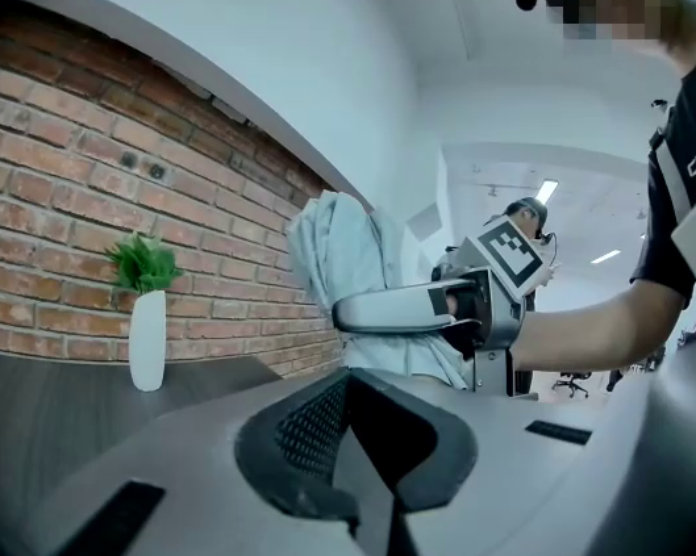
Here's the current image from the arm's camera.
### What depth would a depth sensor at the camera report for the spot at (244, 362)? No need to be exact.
21 in.

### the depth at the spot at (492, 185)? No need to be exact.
101 in.

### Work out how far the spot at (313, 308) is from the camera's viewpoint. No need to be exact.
34 in.

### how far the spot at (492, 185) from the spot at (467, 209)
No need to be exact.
27 in.

